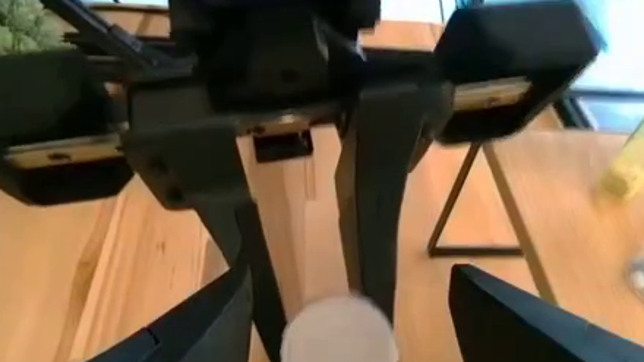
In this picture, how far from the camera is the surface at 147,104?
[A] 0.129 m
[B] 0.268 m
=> [A] 0.129 m
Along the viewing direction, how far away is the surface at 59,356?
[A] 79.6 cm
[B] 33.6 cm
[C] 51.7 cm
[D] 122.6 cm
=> [B] 33.6 cm
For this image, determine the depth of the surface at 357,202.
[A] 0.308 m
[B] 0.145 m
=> [B] 0.145 m
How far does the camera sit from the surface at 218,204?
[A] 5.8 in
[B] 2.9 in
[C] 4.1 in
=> [A] 5.8 in
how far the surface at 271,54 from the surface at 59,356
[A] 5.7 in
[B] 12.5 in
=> [B] 12.5 in
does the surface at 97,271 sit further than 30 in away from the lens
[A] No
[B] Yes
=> [A] No
